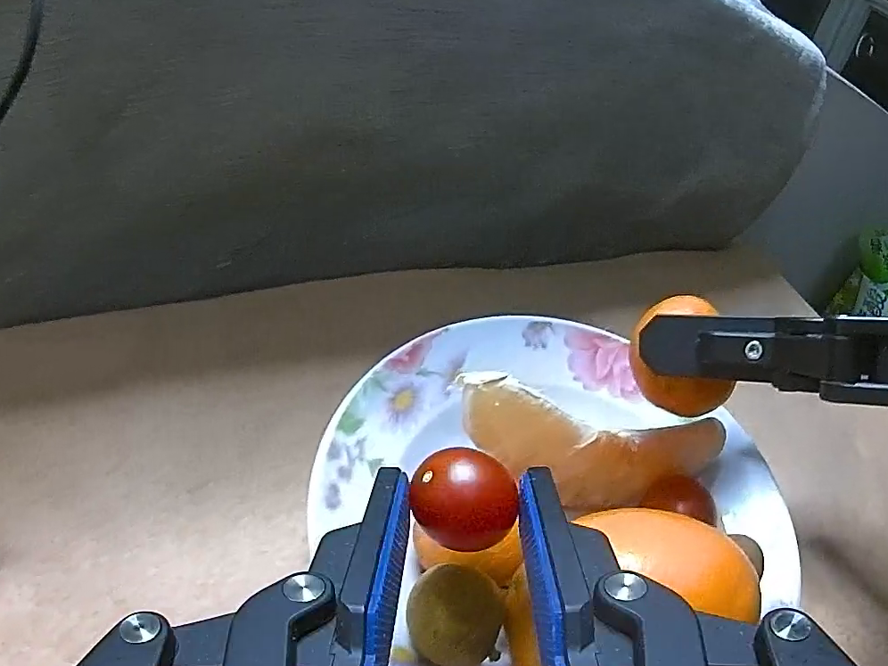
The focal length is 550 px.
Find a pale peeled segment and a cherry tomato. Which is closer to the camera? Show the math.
Pale peeled segment: pixel (601, 468), depth: about 18.5 cm
Cherry tomato: pixel (463, 492), depth: about 11.4 cm
Depths: 11.4 < 18.5
Answer: cherry tomato
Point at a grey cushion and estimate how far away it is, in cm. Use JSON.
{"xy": [304, 66], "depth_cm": 17.4}
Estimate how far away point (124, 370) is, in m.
0.190
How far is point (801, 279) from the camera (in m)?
0.552
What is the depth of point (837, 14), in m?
1.270
